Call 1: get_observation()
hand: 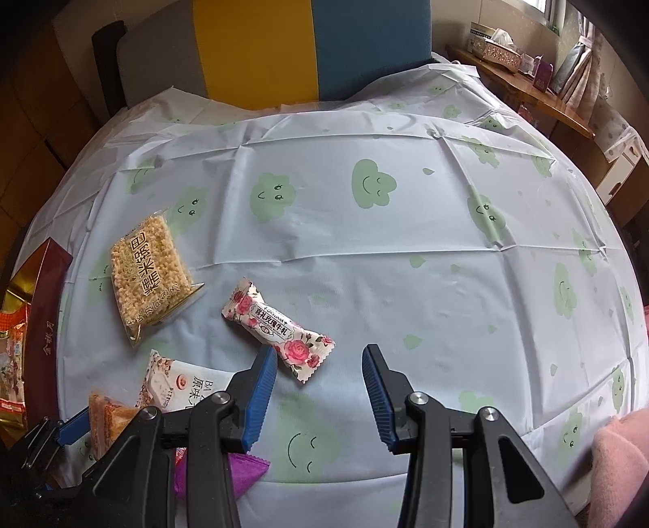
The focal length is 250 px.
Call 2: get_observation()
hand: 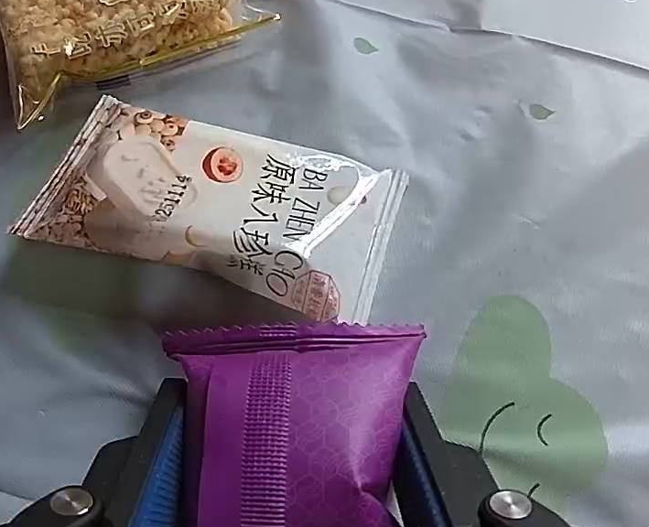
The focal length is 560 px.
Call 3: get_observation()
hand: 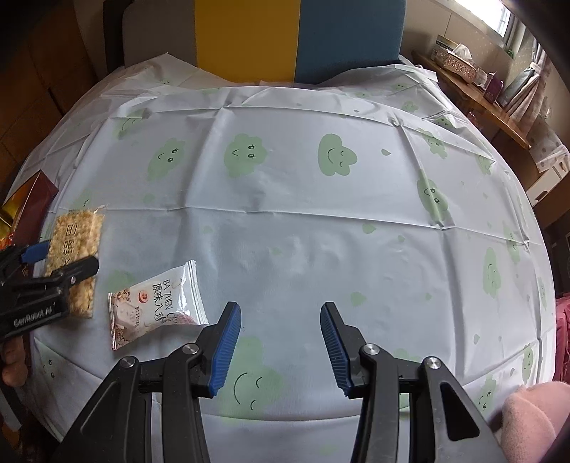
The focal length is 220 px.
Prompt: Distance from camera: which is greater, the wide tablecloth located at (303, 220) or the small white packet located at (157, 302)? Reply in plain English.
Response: The wide tablecloth is further away.

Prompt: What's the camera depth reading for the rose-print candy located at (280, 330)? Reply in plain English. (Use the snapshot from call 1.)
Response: It's 6.2 inches away.

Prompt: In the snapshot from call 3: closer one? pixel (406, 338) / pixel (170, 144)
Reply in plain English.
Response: Should be pixel (406, 338).

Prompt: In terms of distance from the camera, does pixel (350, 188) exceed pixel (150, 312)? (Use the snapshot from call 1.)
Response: yes

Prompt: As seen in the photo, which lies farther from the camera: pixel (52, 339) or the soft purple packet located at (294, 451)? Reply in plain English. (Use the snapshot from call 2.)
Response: Pixel (52, 339).

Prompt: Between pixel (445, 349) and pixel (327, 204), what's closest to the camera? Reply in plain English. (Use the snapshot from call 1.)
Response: It's pixel (445, 349).

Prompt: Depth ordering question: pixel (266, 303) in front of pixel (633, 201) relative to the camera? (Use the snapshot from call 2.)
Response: yes

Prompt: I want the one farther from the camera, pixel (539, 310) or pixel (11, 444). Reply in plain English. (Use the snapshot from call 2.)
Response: Pixel (539, 310).

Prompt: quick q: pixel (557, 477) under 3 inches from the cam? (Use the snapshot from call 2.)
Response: no

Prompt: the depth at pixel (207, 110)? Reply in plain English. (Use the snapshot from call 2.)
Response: I'd say 6.0 inches.

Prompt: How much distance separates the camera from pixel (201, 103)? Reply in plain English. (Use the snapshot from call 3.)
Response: Roughly 9.8 inches.

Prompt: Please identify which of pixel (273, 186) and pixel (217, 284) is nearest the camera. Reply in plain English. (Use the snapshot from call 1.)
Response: Going with pixel (217, 284).

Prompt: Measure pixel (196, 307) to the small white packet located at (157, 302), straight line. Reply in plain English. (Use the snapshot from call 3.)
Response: About 1.2 inches, straight-line.

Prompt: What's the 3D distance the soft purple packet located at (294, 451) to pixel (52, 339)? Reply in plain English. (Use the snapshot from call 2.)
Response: Just about 2.6 inches.

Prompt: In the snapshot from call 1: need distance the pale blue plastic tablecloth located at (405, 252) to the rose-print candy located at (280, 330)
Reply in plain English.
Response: Just about 4.5 inches.

